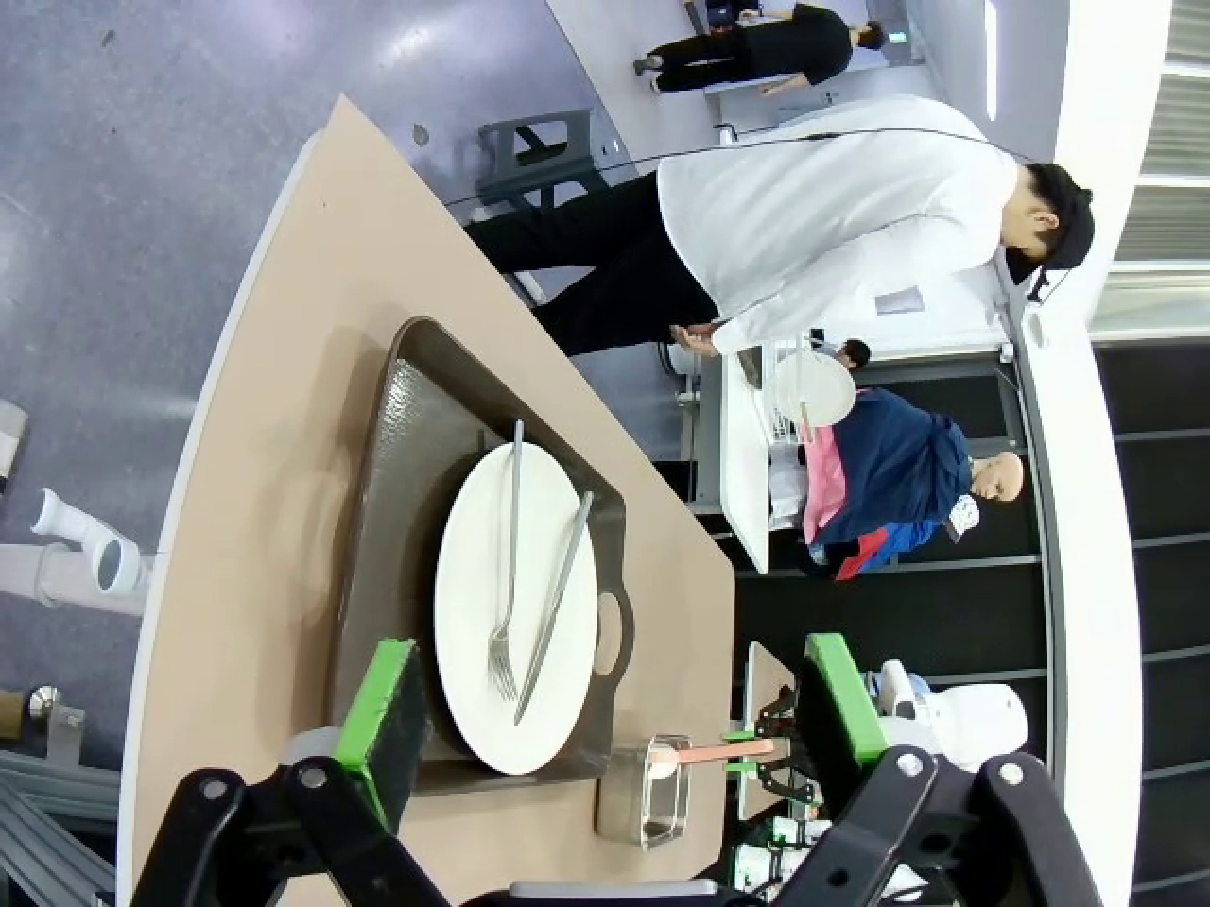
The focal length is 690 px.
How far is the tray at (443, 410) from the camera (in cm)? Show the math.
Real size ≈ 28.5 cm
Opposite edges: (463, 791), (516, 397)
Apparent size = √((516 − 463)² + (791 − 397)²) = 398 px
Distance from the camera = focal length × real size ÷ apparent size = 690 × 28.5 ÷ 398 = 49.4 cm
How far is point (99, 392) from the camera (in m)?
0.931
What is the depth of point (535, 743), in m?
0.513
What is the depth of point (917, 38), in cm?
603.6
